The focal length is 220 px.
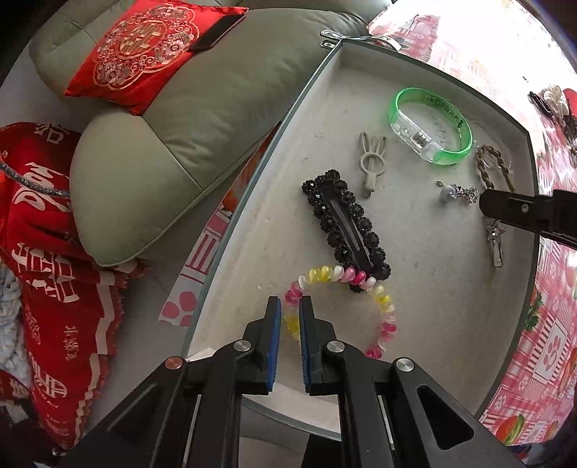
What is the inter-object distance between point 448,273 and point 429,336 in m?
0.045

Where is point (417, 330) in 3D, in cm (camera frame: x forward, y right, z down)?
(12.3, 8.4, 5.6)

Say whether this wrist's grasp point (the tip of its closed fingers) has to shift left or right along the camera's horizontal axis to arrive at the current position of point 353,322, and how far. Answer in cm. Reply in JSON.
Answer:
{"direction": "right", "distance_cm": 3.9}

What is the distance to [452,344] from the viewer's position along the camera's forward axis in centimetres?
11.7

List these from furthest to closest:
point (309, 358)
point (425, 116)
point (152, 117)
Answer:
1. point (152, 117)
2. point (425, 116)
3. point (309, 358)

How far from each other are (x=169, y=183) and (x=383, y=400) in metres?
0.357

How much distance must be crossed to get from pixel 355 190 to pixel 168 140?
32.9 centimetres

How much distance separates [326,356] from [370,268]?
2.65 inches

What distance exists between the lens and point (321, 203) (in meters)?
0.138

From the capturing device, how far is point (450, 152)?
119 mm

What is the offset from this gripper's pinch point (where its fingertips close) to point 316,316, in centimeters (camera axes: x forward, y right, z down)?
(0.3, 1.6, 0.9)

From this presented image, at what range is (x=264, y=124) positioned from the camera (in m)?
0.336

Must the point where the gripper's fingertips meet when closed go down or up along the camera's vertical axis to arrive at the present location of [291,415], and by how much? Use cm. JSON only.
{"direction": "down", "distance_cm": 6.6}

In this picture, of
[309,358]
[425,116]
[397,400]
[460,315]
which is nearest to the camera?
[397,400]

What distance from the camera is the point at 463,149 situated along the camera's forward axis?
0.128m

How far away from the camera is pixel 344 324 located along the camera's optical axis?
0.130m

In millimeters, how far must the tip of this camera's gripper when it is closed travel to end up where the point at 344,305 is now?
33

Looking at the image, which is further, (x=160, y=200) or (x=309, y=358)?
(x=160, y=200)

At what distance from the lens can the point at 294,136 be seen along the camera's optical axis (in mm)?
138

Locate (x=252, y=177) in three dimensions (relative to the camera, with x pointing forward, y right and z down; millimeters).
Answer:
(122, -22, -39)

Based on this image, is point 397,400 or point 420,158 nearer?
point 397,400

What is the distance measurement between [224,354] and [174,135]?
0.365m

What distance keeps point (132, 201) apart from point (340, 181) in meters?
0.317

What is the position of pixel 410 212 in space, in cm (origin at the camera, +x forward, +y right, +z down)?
(13.4, 8.0, -2.2)

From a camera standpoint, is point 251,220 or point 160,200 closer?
point 251,220

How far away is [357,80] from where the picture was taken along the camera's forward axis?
6.12 inches

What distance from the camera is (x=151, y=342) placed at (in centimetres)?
66.3
